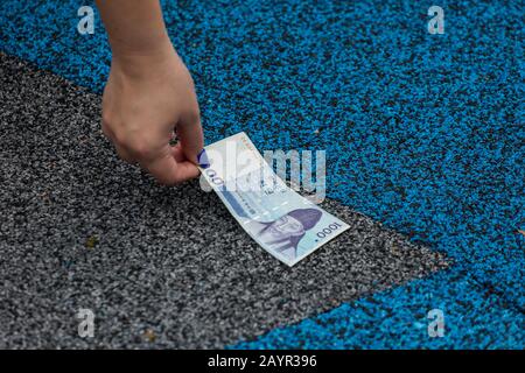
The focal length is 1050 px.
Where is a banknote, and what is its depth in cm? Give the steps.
Location: (266, 201)
Opposite edges: (205, 147), (317, 247)
Span in pixels = √((317 − 205)² + (247 − 147)²) = 150 px
Actual span ≈ 11.5 cm
Distance = focal length × actual span ÷ span in pixels = 1050 × 11.5 ÷ 150 = 80.5 cm
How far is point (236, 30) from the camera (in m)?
0.990
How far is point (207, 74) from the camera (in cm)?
93.3
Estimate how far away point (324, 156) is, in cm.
85.0
